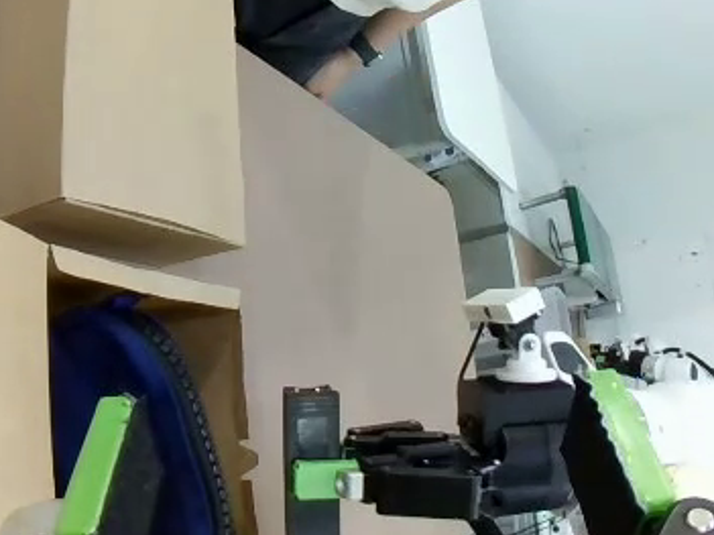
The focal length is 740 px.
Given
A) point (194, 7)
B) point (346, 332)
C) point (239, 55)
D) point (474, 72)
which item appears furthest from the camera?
point (474, 72)

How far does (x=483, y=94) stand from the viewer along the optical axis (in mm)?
1738

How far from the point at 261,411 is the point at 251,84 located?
344mm

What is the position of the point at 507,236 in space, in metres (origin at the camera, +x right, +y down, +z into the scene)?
(0.432, -0.084, 2.086)

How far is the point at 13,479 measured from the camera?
0.311 metres

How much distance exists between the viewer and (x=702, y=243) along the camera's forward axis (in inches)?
123.09

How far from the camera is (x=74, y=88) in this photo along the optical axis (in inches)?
15.72

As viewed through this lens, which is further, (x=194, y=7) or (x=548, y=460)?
(x=194, y=7)

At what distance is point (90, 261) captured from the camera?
1.334 feet

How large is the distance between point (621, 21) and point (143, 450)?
2897mm

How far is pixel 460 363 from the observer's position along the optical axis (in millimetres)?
1181

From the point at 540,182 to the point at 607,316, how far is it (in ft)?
2.008

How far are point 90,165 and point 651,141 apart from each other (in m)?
3.326

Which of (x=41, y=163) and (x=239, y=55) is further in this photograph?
(x=239, y=55)

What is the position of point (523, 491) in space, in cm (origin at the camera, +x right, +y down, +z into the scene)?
(10.6, 14.2, 44.6)

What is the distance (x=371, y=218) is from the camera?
38.59 inches

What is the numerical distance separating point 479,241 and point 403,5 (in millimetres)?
1366

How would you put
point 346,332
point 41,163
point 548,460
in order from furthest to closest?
point 346,332 > point 548,460 > point 41,163

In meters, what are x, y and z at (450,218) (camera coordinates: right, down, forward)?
(0.163, -0.084, 1.277)

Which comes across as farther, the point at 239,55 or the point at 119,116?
the point at 239,55

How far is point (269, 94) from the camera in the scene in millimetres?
798

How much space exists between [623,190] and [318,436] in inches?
125.90

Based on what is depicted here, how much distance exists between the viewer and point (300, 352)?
2.483 feet
